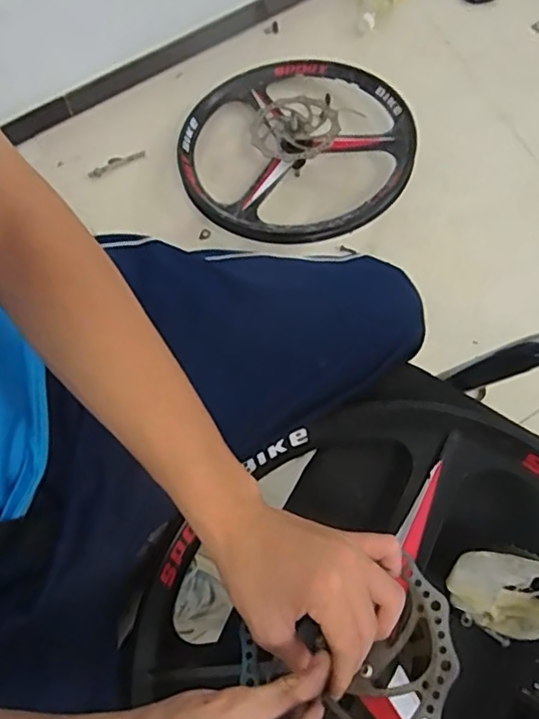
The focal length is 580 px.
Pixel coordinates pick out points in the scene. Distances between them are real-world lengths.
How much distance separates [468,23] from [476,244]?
1.701 feet

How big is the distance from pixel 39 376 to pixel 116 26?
0.912m

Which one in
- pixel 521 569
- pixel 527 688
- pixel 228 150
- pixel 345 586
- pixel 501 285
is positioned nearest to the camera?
pixel 345 586

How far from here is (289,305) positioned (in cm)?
50.3

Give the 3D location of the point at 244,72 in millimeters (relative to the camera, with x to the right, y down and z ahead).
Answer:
(-46, -533, 1187)

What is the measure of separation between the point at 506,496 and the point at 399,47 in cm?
100.7

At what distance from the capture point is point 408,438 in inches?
19.36

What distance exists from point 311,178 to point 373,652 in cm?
98.0

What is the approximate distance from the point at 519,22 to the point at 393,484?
1190 mm

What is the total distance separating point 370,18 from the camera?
1226 millimetres

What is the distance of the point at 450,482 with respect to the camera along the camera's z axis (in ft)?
1.546

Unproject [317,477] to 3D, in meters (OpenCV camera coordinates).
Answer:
(0.043, 0.110, 0.520)

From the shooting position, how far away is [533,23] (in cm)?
129.2

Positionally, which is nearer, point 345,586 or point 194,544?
point 345,586

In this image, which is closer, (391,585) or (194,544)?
(391,585)

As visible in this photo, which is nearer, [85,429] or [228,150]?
[85,429]

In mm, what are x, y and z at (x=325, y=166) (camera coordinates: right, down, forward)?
(108, -361, 1180)

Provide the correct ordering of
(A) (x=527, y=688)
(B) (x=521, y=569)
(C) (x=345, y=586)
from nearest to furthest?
(C) (x=345, y=586), (B) (x=521, y=569), (A) (x=527, y=688)

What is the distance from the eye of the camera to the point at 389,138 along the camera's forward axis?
3.532ft

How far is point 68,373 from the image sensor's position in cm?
36.4

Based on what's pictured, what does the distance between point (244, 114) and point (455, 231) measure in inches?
17.62

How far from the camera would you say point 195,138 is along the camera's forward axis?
112.4cm

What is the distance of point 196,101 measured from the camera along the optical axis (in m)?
1.148
